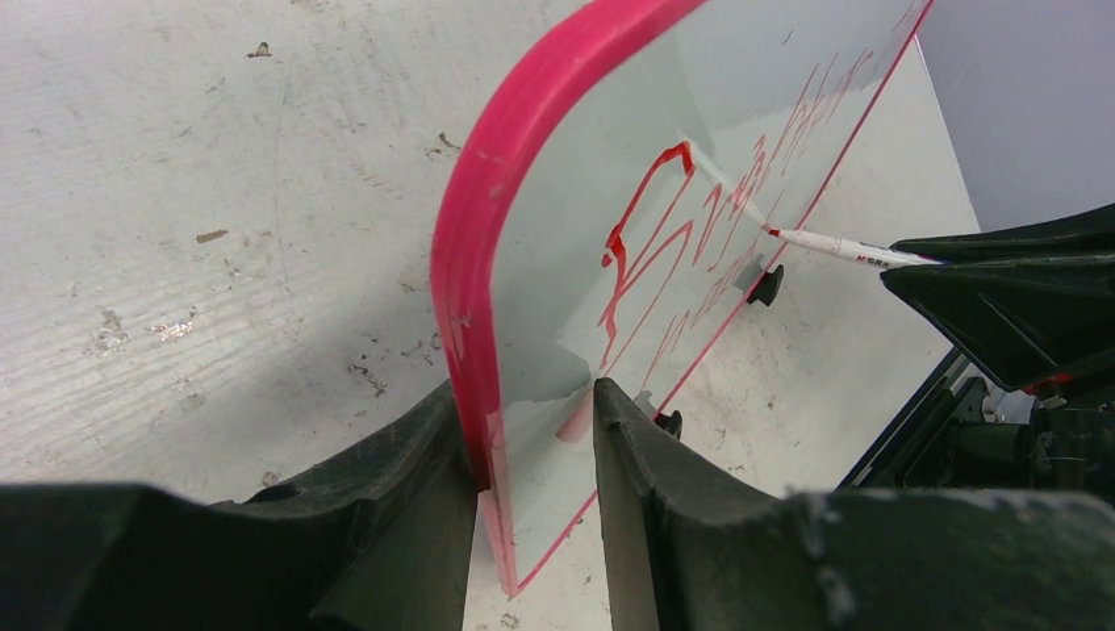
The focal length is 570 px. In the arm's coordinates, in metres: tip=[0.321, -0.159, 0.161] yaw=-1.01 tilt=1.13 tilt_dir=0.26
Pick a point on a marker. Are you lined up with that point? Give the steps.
Marker: pixel (869, 255)
Where the gripper would land if lowered vertically: (380, 398)
Offset right in the picture ≈ 0.189 m
Offset up in the picture ≈ 0.068 m
Picture right, in the arm's axes = (cos(yaw), sin(yaw)) = (cos(-1.01), sin(-1.01)) = (0.532, -0.847)
Picture up, in the arm's axes = (-sin(yaw), cos(yaw)) = (0.847, 0.532)
Move = offset right * picture right + offset up * picture up = 0.189 * (0.532, -0.847) + 0.068 * (0.847, 0.532) = (0.158, -0.124) m
Target = tip + move = (0.321, -0.159) + (0.158, -0.124) = (0.479, -0.283) m
Distance to move = sqrt(0.158^2 + (-0.124)^2) = 0.201 m
Lined up (within 0.02 m)? 0.201 >= 0.02, so no
